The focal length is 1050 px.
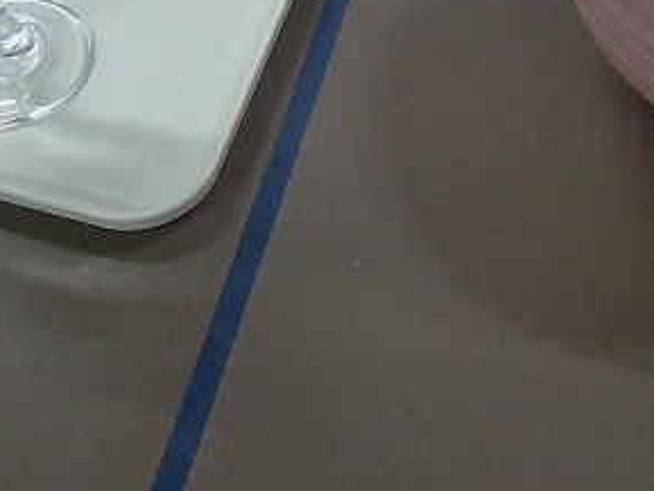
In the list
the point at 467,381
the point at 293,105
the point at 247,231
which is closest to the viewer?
the point at 467,381

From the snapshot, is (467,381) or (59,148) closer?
(467,381)

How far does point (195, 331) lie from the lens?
0.358 meters

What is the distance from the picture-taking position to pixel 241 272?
0.369 metres

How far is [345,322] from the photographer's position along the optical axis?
1.179 feet

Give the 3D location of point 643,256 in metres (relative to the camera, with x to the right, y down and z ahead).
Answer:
(0.108, 0.004, 0.371)

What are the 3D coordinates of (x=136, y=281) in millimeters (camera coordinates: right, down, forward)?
(-67, 13, 368)

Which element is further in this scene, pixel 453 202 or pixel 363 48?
pixel 363 48

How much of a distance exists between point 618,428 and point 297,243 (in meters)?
0.121

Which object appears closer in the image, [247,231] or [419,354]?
[419,354]

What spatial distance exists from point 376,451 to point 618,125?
157 millimetres

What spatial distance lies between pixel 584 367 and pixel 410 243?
7.1cm

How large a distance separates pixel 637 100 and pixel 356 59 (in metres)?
0.107

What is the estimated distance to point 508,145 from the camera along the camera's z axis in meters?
0.396

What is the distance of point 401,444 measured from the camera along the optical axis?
33.7 centimetres

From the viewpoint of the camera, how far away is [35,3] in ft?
1.419

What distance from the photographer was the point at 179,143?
397mm

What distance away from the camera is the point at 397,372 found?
35.0 cm

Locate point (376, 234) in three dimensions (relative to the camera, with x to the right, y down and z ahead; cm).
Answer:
(1.7, -0.4, 37.7)

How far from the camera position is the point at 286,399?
1.131 feet

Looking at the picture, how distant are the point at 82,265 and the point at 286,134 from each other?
0.092 meters

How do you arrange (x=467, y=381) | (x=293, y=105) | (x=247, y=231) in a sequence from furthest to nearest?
(x=293, y=105) > (x=247, y=231) > (x=467, y=381)

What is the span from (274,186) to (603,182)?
0.118 metres
